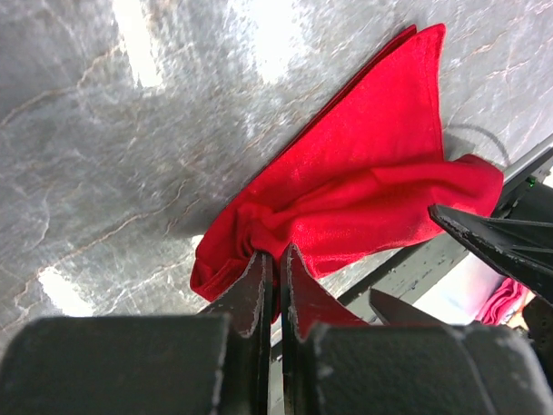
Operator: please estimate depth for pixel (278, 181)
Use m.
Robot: 0.167
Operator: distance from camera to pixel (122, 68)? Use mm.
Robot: 103
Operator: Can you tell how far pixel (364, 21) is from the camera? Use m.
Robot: 0.151
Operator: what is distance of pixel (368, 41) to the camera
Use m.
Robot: 0.159
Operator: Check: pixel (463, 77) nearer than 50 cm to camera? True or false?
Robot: True
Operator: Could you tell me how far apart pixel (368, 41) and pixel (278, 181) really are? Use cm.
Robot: 7.5
